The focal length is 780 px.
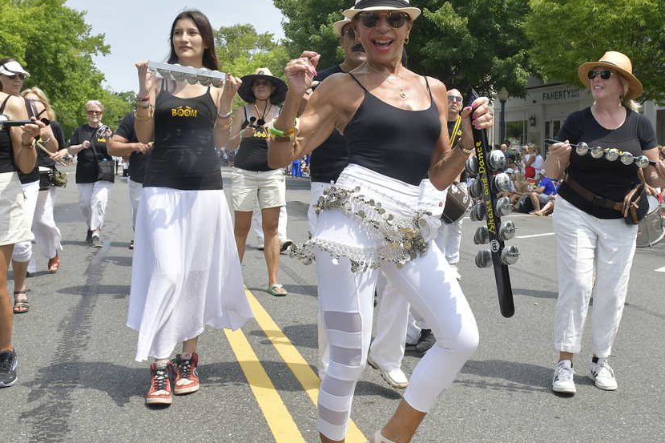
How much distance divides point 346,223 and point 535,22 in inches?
909

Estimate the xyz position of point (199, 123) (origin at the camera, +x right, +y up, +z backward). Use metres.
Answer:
(-0.77, 0.57, -4.56)

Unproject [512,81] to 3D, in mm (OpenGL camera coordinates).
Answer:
(6778, 5275, -28741)

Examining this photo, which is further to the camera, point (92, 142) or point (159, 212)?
point (92, 142)

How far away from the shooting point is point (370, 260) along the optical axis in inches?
114

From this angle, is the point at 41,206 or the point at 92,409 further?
the point at 41,206

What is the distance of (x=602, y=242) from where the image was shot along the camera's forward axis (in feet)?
15.5

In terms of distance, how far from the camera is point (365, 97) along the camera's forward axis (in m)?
2.99

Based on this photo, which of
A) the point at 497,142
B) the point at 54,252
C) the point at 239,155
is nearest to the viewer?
the point at 239,155

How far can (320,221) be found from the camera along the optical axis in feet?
9.77

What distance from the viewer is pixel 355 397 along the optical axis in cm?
448

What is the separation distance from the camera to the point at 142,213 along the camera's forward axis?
449cm

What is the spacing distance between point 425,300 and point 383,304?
1.59 metres

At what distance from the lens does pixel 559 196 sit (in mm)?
4936

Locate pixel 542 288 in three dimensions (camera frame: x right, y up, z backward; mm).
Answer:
(2256, -719, -8342)

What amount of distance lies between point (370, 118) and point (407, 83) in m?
0.29

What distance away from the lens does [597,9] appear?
2110cm

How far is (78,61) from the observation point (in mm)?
50458

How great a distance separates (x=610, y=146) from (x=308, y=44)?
85.6 feet

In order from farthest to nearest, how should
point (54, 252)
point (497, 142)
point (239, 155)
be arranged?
1. point (497, 142)
2. point (54, 252)
3. point (239, 155)

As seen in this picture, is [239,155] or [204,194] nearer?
[204,194]

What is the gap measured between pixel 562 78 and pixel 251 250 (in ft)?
54.6

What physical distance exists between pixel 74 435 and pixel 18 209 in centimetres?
149
